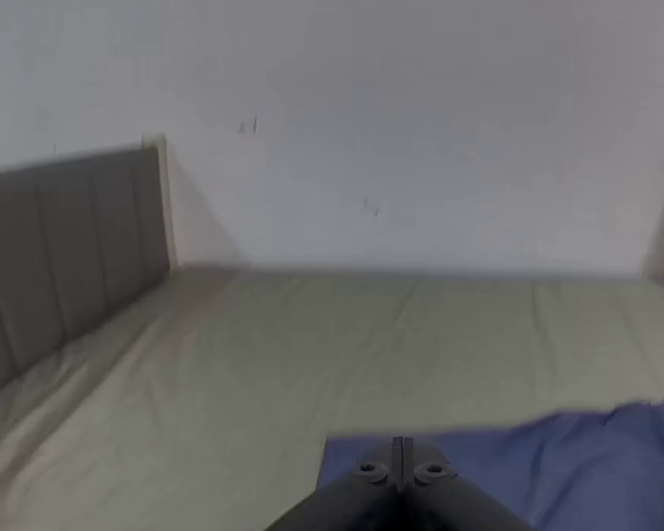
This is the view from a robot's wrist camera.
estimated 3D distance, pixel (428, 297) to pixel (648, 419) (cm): 56.7
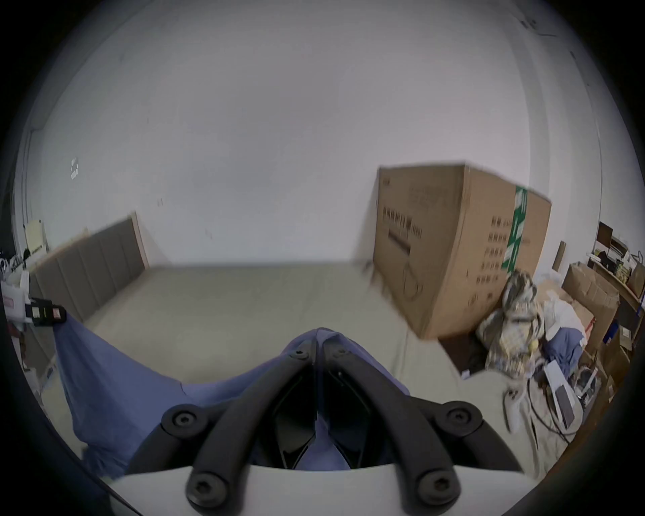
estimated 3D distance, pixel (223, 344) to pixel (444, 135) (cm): 139.2
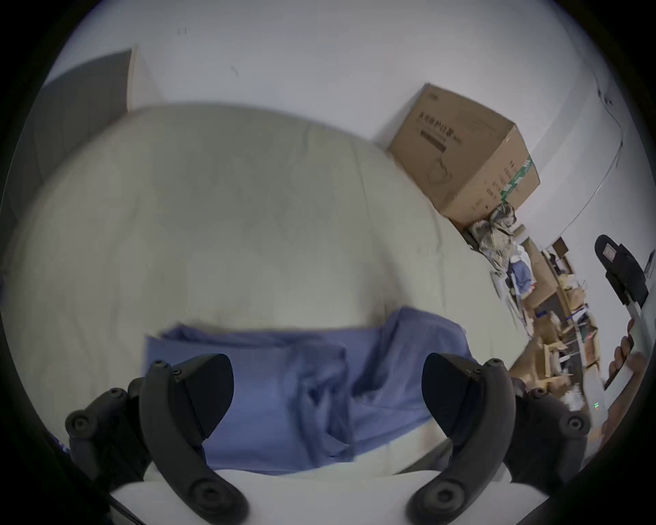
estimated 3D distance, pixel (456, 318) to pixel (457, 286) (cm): 10.4
